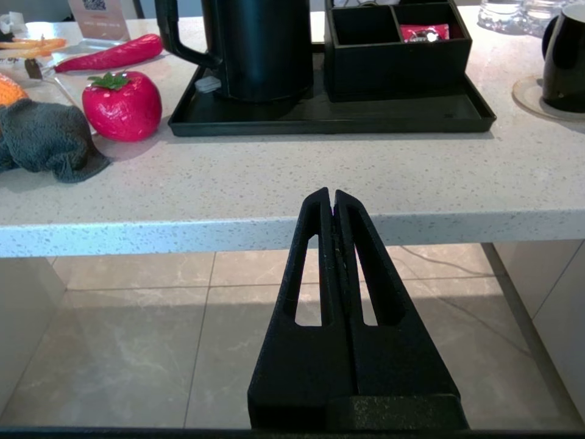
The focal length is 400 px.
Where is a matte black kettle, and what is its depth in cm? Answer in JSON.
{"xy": [258, 60], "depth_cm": 47.4}
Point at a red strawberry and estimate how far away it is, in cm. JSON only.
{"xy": [122, 101], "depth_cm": 39.9}
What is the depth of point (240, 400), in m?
1.164
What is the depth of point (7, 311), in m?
1.200
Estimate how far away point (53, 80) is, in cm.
57.5
